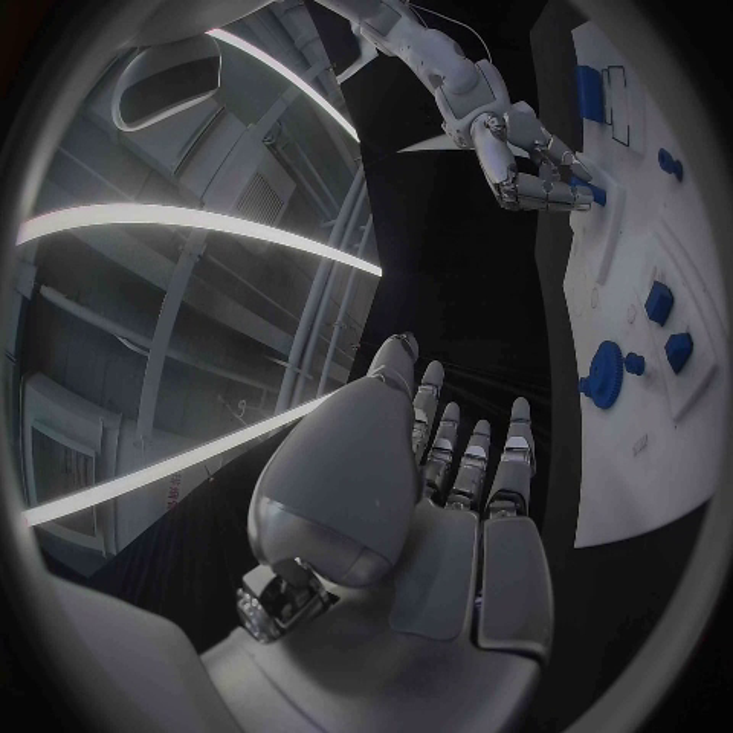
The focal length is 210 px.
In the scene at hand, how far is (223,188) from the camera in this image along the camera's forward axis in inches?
65.92

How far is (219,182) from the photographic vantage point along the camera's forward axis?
1.614m

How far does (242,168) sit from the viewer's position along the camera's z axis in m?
1.754

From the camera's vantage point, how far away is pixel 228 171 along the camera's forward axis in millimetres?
1647

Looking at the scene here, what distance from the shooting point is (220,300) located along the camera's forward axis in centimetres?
189.1

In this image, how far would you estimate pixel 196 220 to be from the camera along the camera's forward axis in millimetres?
943

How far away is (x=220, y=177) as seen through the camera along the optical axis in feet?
5.278
